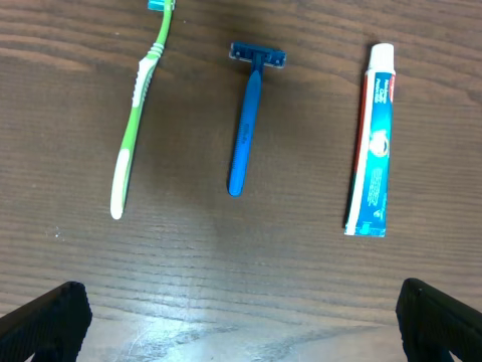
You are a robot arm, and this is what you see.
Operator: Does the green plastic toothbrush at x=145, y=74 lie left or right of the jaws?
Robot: Left.
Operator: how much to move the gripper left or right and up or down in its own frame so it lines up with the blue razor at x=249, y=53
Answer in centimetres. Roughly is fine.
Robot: Right: 1 cm, then up: 5 cm.
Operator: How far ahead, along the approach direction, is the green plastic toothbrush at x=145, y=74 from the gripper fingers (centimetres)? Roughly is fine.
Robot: 17 cm.
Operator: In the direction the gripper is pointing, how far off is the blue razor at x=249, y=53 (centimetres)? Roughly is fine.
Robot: 19 cm.
